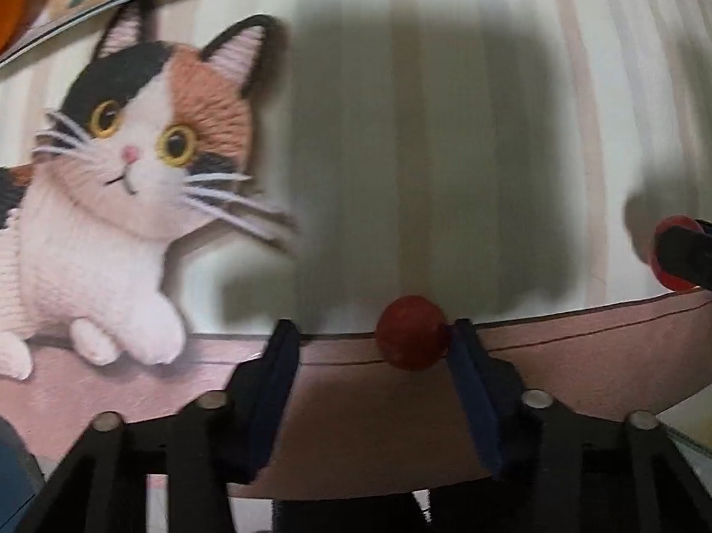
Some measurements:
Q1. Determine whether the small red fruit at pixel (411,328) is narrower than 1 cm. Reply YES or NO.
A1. NO

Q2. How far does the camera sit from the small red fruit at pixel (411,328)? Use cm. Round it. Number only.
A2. 12

